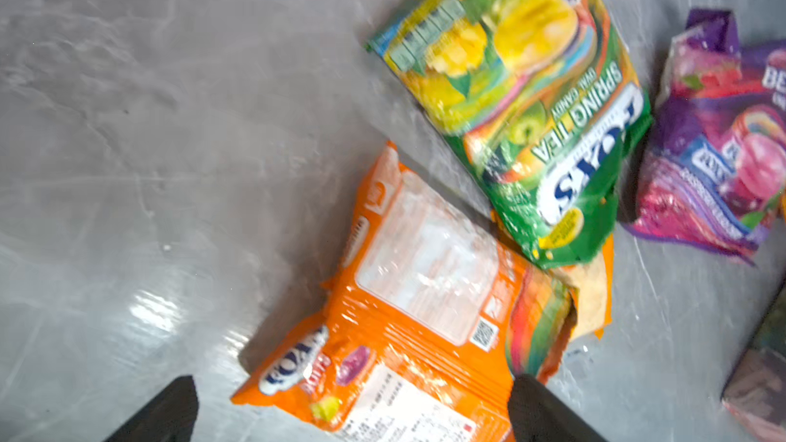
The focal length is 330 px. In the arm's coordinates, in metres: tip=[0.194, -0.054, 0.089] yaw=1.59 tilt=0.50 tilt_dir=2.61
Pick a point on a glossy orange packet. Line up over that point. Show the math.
Glossy orange packet: pixel (442, 316)
Going straight down, the gripper lands at: (323, 335)
Offset right in the image ~ 0.054 m
Offset up in the image ~ 0.003 m
Image right, in the arm's axes = (cos(yaw), sin(yaw)) = (cos(1.59), sin(1.59)) = (-0.019, 1.000)
Image up, in the arm's axes = (-sin(yaw), cos(yaw)) = (-1.000, -0.019)
Move = offset right * image right + offset up * image up = 0.054 * (-0.019, 1.000) + 0.003 * (-1.000, -0.019) = (-0.004, 0.054) m
Target = tip + move = (0.194, -0.054) + (-0.004, 0.054) = (0.190, 0.000) m
Length of the move = sqrt((-0.004)**2 + 0.054**2) = 0.054 m
Lined up already (within 0.02 m)? 0.054 >= 0.02, so no
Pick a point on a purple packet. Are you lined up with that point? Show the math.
Purple packet: pixel (739, 98)
Going straight down, the gripper lands at: (323, 335)
Offset right in the image ~ 0.255 m
Offset up in the image ~ 0.107 m
Image right, in the arm's axes = (cos(yaw), sin(yaw)) = (cos(1.59), sin(1.59)) = (-0.019, 1.000)
Image up, in the arm's axes = (-sin(yaw), cos(yaw)) = (-1.000, -0.019)
Move = offset right * image right + offset up * image up = 0.255 * (-0.019, 1.000) + 0.107 * (-1.000, -0.019) = (-0.112, 0.253) m
Target = tip + move = (0.194, -0.054) + (-0.112, 0.253) = (0.082, 0.199) m
Length of the move = sqrt((-0.112)**2 + 0.253**2) = 0.277 m
Lined up (within 0.02 m)? 0.277 >= 0.02, so no
